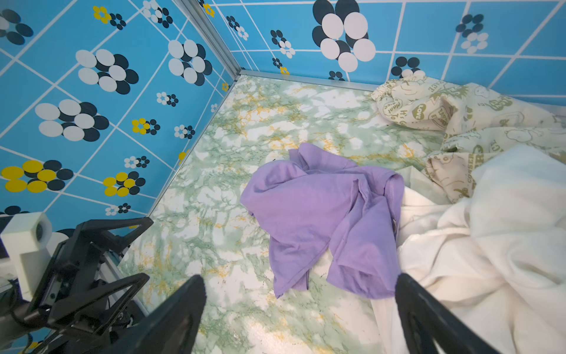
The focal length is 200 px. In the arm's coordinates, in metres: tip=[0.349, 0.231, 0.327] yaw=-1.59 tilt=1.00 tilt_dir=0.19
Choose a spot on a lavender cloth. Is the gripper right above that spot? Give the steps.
Lavender cloth: pixel (321, 202)
Going straight down, the gripper lands at: (347, 284)
Gap right in the picture ≈ -0.033 m
Gap up in the picture ≈ 0.137 m
Picture right, in the arm's axes = (cos(yaw), sin(yaw)) = (cos(-1.59), sin(-1.59)) = (-0.019, -1.000)
Picture up, in the arm's axes = (-sin(yaw), cos(yaw)) = (1.000, -0.019)
Move = gap right × picture right + gap up × picture up = -0.033 × (-0.019, -1.000) + 0.137 × (1.000, -0.019) = (0.138, 0.030) m
Goal = tip + move = (0.349, 0.231) + (0.138, 0.030) = (0.487, 0.261) m
Distance to move = √(0.138² + 0.030²) = 0.141 m
Lined up (within 0.02 m)? 0.141 ≥ 0.02, so no
